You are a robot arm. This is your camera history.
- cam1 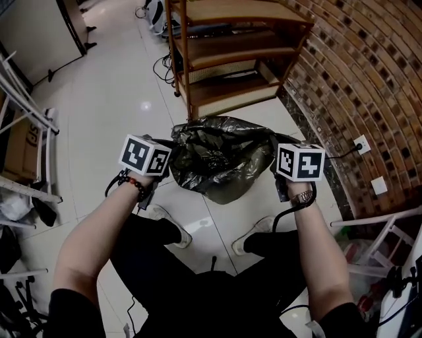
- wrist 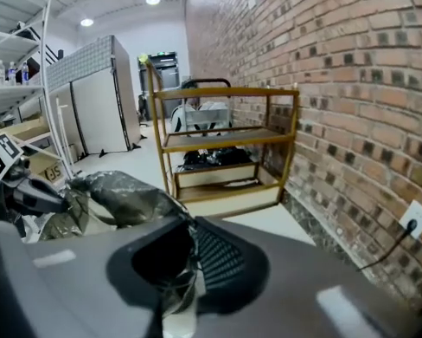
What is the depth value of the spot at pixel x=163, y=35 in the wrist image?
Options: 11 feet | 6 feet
11 feet
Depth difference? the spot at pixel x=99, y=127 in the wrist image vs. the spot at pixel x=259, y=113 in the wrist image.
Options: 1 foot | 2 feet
2 feet
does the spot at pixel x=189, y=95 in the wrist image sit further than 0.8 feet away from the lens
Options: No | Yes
Yes
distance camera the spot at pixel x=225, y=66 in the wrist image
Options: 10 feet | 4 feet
4 feet
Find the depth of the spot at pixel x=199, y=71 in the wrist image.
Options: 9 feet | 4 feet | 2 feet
9 feet
